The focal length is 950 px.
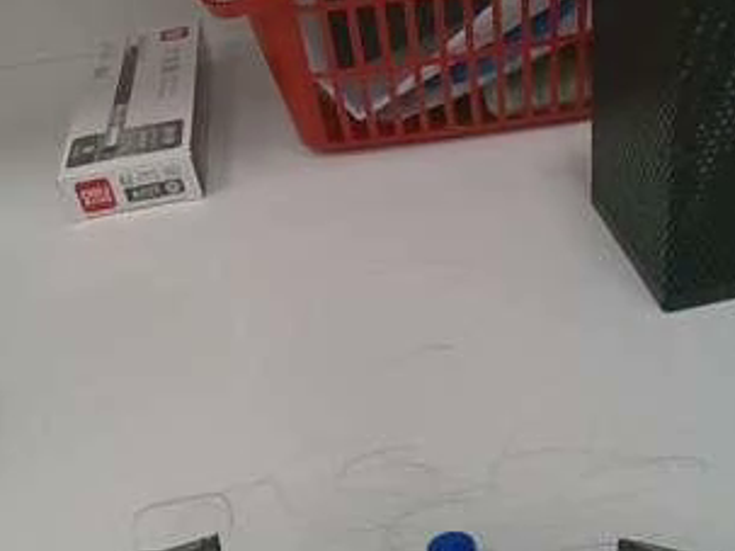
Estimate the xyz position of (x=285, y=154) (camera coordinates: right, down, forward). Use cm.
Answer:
(-3.7, -5.3, 42.9)

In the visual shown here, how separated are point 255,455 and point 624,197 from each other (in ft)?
0.489

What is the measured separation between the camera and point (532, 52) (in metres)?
0.388

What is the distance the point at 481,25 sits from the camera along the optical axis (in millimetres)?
377

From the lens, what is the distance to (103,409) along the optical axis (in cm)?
31.0

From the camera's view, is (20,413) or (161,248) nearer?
(20,413)

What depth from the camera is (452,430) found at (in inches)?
10.95

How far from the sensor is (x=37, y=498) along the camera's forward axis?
28.1cm

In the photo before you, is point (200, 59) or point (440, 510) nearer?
point (440, 510)

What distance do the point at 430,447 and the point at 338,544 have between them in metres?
0.041

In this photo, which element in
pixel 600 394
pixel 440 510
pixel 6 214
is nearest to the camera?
pixel 440 510

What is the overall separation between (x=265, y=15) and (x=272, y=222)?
7.9cm

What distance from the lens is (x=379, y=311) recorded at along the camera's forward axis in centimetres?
32.8

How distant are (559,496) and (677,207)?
9.4 centimetres

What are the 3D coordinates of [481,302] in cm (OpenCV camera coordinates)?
(3.9, 1.0, 32.4)

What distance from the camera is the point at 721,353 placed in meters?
0.287

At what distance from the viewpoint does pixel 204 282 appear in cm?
35.8

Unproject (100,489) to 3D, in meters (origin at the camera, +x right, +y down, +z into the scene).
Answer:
(-0.080, 0.064, 0.280)

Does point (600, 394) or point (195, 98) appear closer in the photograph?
point (600, 394)

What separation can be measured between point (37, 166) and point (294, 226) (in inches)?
6.04

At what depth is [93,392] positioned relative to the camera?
1.041ft

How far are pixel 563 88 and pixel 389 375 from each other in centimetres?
16.5

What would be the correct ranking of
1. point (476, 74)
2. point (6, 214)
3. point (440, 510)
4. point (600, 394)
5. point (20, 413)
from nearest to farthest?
point (440, 510)
point (600, 394)
point (20, 413)
point (476, 74)
point (6, 214)
